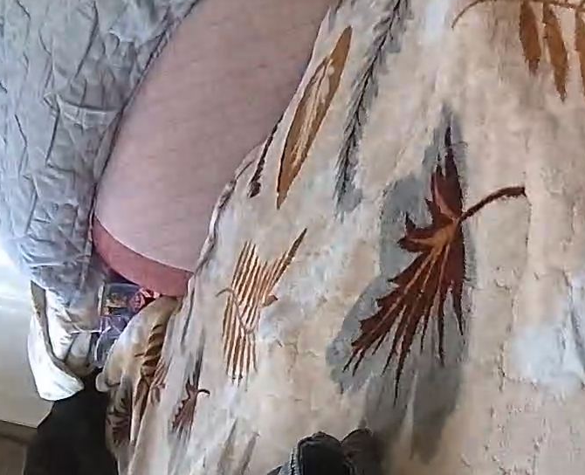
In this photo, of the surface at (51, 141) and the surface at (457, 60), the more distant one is the surface at (51, 141).
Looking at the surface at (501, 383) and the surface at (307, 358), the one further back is the surface at (307, 358).
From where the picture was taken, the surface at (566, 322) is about 14.1 cm away.
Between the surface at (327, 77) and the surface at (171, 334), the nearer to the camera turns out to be the surface at (327, 77).
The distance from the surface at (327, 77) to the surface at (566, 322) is 36.0 cm.
